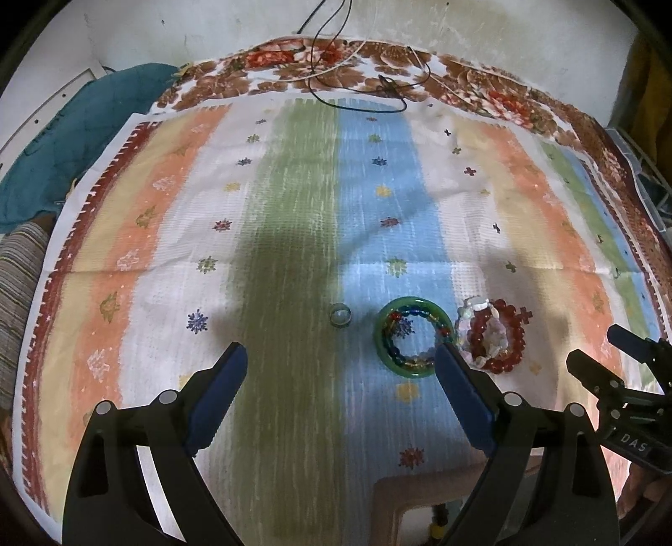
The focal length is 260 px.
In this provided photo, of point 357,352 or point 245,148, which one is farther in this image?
point 245,148

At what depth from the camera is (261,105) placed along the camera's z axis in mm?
406

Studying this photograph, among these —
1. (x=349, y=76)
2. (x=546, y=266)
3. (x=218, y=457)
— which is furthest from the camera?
(x=349, y=76)

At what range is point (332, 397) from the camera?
0.188m

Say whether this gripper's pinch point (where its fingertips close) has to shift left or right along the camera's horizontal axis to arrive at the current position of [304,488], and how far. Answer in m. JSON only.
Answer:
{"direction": "left", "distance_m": 0.027}

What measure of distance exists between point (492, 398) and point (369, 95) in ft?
1.882

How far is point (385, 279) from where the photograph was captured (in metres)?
0.241

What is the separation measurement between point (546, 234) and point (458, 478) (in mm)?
335

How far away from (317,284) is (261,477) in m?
0.176

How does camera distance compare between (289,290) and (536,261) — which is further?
(536,261)

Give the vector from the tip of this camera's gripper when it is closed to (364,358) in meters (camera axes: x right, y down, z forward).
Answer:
(0.020, 0.033, 0.076)

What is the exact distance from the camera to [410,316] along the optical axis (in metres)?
0.225

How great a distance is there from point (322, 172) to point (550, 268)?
326 millimetres

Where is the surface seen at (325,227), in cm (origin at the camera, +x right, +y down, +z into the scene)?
(-1.6, -5.2, 26.9)

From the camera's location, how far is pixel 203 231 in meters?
0.258

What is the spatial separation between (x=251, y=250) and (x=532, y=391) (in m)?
0.319

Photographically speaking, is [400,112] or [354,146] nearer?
[354,146]

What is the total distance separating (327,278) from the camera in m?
0.240

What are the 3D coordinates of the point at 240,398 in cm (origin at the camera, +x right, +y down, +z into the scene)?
(-8.0, 9.7, 18.0)

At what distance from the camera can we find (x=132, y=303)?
207mm

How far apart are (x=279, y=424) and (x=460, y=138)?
0.491 m

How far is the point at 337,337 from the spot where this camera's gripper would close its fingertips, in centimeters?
8.5

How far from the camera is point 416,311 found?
0.227 metres

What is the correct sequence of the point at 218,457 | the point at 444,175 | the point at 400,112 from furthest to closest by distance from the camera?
the point at 400,112 > the point at 444,175 > the point at 218,457

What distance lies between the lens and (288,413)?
0.178 metres

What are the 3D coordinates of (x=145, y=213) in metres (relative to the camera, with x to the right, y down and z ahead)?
(-0.265, -0.087, 0.271)

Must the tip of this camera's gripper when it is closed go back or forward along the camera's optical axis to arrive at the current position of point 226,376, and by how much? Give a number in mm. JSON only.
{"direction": "back", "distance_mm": 41}
